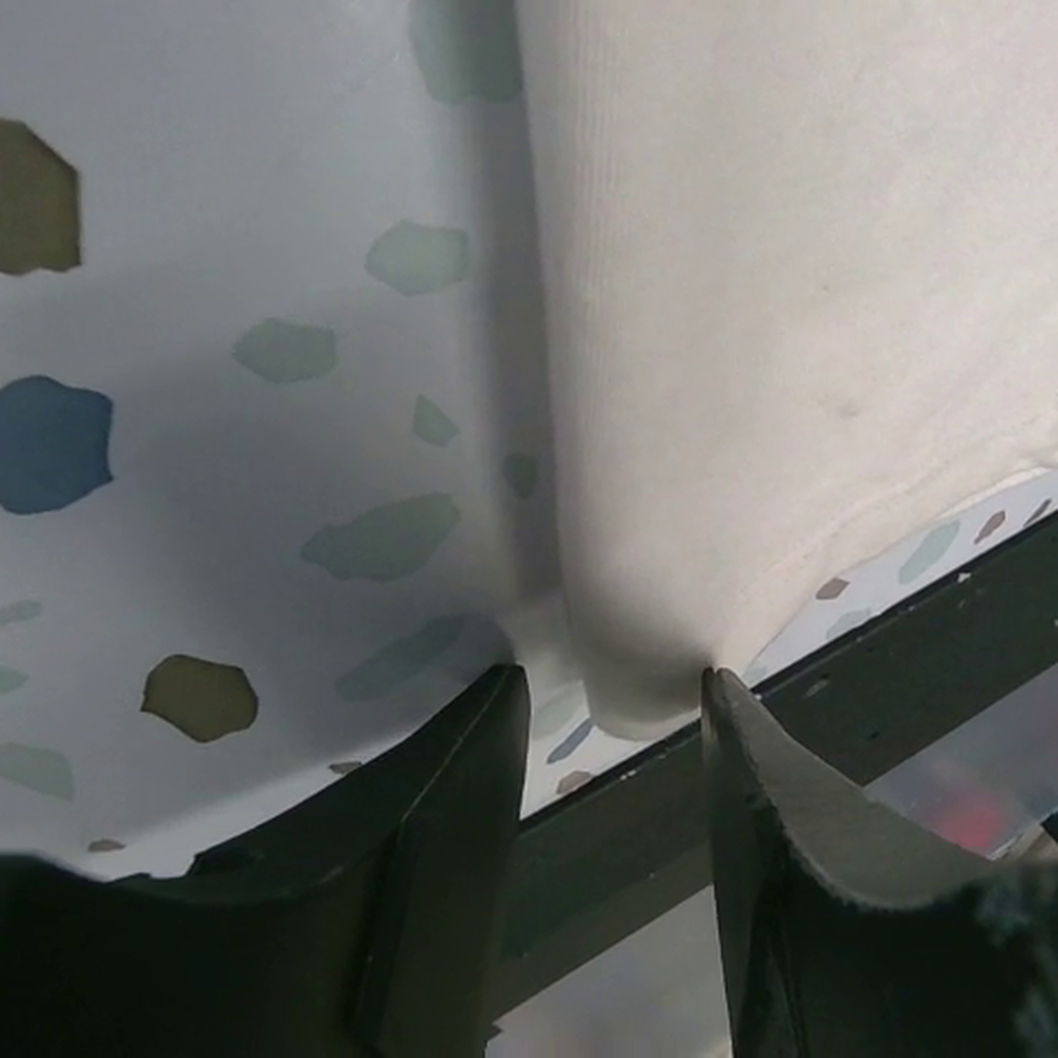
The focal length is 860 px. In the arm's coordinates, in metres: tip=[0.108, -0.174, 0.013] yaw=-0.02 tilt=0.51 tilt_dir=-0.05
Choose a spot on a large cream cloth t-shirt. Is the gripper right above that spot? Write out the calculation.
Large cream cloth t-shirt: at (856, 232)
Spot straight below the gripper: (609, 675)
Offset right in the picture ≈ 0.041 m
Offset up in the picture ≈ 0.071 m
Picture right, in the arm's axes = (cos(yaw), sin(yaw)) = (cos(-0.02), sin(-0.02)) = (1.000, -0.020)
Picture up, in the arm's axes = (-sin(yaw), cos(yaw)) = (0.020, 1.000)
Move = offset right * picture right + offset up * picture up = 0.041 * (1.000, -0.020) + 0.071 * (0.020, 1.000) = (0.042, 0.070) m
New position = tip + move = (0.108, -0.174) + (0.042, 0.070) = (0.150, -0.104) m
Length of the move = sqrt(0.042^2 + 0.070^2) = 0.082 m
Lined up (within 0.02 m)? 0.082 >= 0.02, so no
